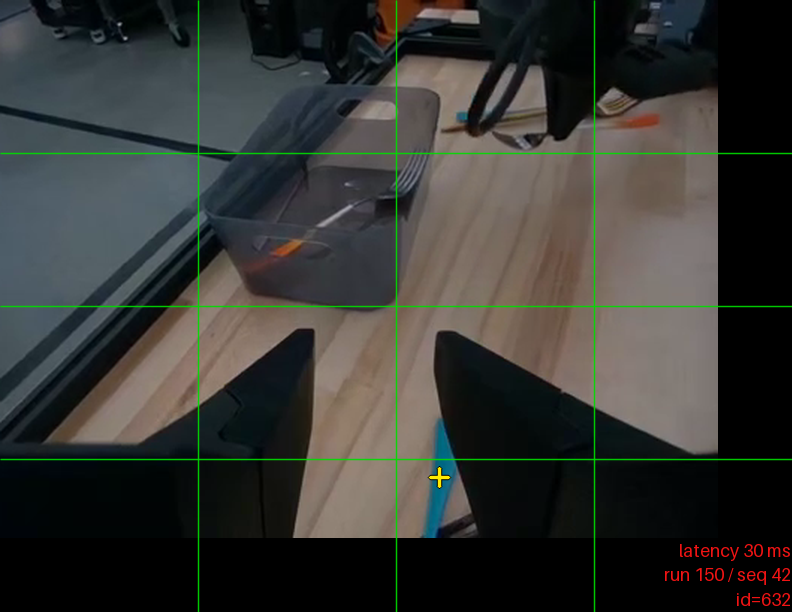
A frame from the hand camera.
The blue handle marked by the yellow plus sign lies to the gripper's right.
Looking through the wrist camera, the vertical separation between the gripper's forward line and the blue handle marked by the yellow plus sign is 137 millimeters down.
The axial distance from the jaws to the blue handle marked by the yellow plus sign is 111 millimeters.
